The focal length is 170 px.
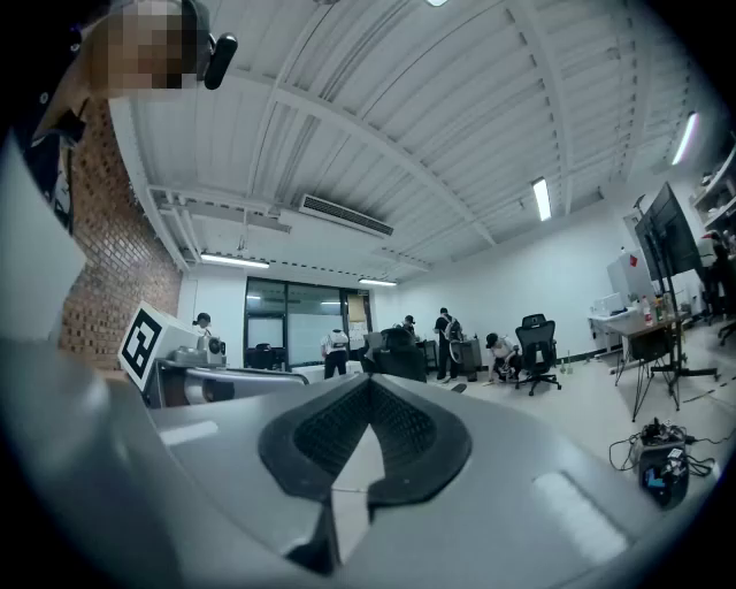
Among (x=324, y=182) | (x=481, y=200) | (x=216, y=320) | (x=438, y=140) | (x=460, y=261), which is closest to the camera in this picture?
(x=438, y=140)

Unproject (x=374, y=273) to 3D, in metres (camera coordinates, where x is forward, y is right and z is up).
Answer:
(5.057, 0.071, 0.504)

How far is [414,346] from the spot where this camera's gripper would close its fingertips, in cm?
108.1

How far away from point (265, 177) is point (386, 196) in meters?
1.562

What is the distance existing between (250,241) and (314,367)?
2.794 meters

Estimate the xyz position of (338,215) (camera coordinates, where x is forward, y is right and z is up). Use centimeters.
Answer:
(205.3, -41.6, 93.6)

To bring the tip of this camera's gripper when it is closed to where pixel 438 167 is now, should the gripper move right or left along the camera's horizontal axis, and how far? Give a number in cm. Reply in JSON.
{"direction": "right", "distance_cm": 80.8}

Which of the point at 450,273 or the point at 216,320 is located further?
the point at 450,273

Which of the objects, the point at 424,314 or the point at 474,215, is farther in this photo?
the point at 424,314

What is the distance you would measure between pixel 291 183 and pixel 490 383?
14.026ft

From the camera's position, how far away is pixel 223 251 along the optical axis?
283.7 centimetres

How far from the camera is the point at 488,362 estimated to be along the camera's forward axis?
3.195m

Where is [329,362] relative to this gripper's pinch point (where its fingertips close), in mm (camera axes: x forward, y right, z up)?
(2838, -758, -1257)

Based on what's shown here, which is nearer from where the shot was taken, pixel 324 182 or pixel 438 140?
pixel 438 140

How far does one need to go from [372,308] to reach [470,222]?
141.35 inches

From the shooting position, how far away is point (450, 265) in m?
4.185

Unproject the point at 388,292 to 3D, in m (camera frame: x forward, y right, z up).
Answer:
(5.698, 0.536, -0.080)

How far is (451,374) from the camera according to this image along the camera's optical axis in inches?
129.80

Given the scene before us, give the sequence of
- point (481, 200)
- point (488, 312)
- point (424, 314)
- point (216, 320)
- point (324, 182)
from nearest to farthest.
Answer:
point (324, 182)
point (481, 200)
point (216, 320)
point (488, 312)
point (424, 314)

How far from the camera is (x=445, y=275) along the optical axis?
4269mm

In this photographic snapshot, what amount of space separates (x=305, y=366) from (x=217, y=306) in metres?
2.357

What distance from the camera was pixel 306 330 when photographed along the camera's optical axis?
13.632 ft

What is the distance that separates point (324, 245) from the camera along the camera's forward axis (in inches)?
129.78

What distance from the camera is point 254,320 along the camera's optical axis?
3474 mm

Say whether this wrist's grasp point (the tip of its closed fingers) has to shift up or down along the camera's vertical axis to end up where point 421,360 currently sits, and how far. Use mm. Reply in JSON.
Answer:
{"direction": "down", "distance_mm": 390}

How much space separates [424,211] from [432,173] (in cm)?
75.2

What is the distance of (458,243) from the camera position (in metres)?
3.571
